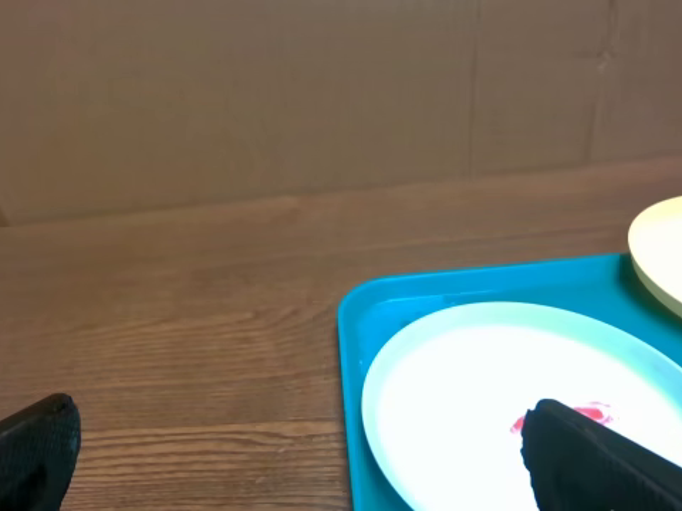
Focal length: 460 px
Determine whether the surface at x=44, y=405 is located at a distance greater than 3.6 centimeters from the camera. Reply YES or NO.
YES
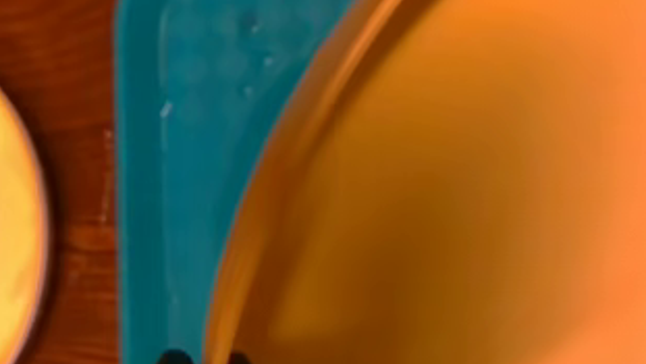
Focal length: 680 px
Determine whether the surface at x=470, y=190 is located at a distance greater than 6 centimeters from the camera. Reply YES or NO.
YES
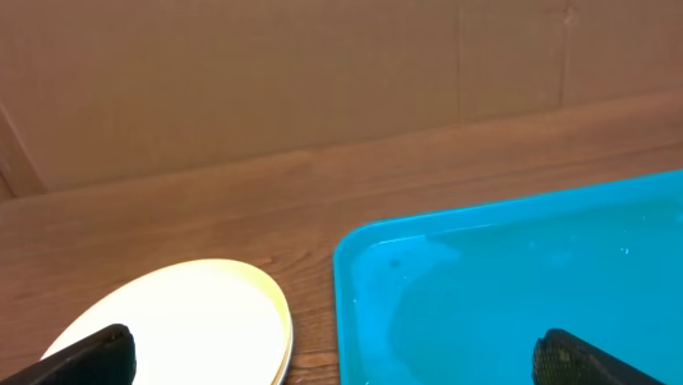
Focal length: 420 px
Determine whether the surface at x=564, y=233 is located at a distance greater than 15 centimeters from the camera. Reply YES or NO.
YES
